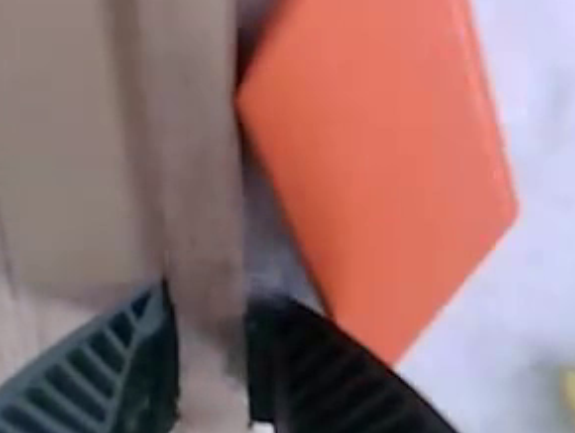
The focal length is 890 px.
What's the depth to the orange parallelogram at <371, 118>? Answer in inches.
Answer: about 3.6 in
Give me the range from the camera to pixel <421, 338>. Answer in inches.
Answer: about 4.6 in
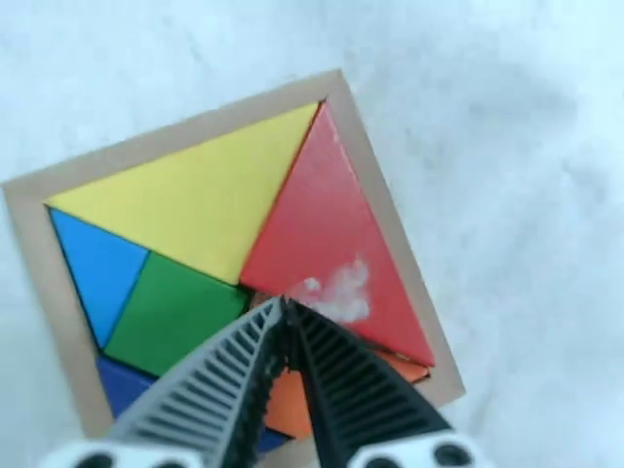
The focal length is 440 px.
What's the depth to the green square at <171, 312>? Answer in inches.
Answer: about 5.8 in
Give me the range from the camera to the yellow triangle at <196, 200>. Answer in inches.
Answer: about 5.9 in
